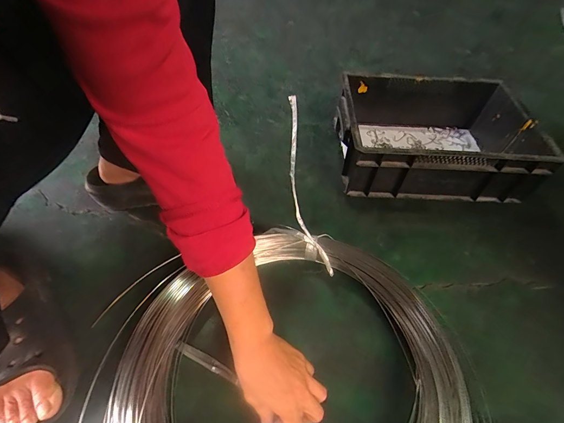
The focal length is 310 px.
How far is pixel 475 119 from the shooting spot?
659 millimetres

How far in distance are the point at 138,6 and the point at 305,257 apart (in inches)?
13.99

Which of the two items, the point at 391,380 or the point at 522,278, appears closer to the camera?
the point at 391,380

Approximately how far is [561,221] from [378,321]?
39.9cm

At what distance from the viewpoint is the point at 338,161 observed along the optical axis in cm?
62.5

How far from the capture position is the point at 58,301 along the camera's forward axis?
0.434 meters

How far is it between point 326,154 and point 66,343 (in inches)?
20.86

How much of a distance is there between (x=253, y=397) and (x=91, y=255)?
1.148ft

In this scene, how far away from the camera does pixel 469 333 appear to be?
0.430 m

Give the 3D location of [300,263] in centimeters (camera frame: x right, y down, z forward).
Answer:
(2.9, 8.3, 49.1)

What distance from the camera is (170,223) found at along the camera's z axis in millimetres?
290

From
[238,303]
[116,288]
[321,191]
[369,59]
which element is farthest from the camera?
[369,59]

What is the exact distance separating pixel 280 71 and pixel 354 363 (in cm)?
74.3

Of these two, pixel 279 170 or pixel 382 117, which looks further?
pixel 382 117

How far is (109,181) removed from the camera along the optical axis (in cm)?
52.8

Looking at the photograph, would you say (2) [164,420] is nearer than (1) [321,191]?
Yes

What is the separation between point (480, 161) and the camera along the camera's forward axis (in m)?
0.489

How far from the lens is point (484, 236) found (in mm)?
532

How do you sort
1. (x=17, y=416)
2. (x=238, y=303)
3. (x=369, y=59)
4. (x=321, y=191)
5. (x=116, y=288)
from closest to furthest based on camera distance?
1. (x=238, y=303)
2. (x=17, y=416)
3. (x=116, y=288)
4. (x=321, y=191)
5. (x=369, y=59)

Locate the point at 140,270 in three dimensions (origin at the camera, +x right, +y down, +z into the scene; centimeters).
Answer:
(-22.4, 9.4, 48.6)

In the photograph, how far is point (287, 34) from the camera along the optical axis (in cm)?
94.7

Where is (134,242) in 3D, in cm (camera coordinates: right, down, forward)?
(-24.6, 5.1, 51.2)

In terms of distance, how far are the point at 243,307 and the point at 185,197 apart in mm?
124
